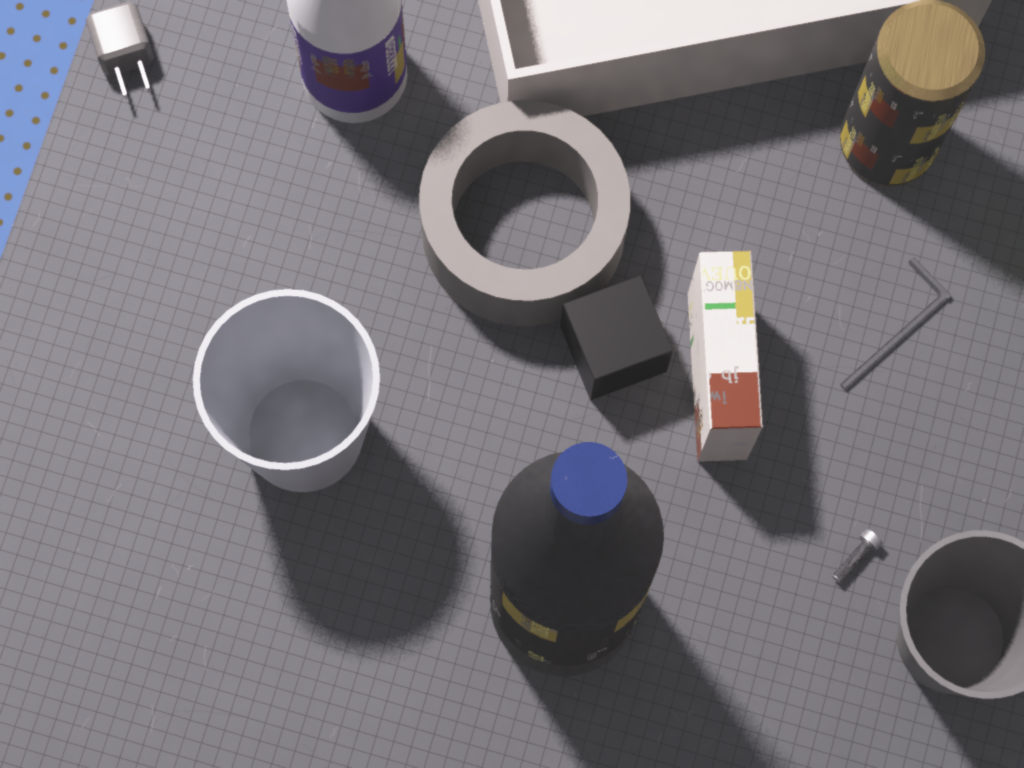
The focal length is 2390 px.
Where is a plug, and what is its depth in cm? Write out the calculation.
Pixel: (120, 40)
Endpoints: (98, 59), (149, 43)
Size in the image = √((149 − 98)² + (59 − 43)²) = 53 px
True size ≈ 2.8 cm
Depth = focal length × true size ÷ size in the image = 2390 × 2.8 ÷ 53 = 126.3 cm
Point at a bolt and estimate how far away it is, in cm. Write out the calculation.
Pixel: (858, 554)
Endpoints: (833, 578), (876, 535)
Size in the image = √((876 − 833)² + (578 − 535)²) = 61 px
True size ≈ 3.1 cm
Depth = focal length × true size ÷ size in the image = 2390 × 3.1 ÷ 61 = 121.5 cm
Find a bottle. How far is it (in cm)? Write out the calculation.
Pixel: (572, 559)
Endpoints: (491, 557), (659, 561)
Size in the image = √((659 − 491)² + (561 − 557)²) = 168 px
True size ≈ 7.3 cm
Depth = focal length × true size ÷ size in the image = 2390 × 7.3 ÷ 168 = 103.9 cm
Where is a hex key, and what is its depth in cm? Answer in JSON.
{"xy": [904, 330], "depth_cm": 126.7}
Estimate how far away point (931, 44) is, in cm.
116.8
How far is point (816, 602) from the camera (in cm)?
123.4
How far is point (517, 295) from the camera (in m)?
1.223
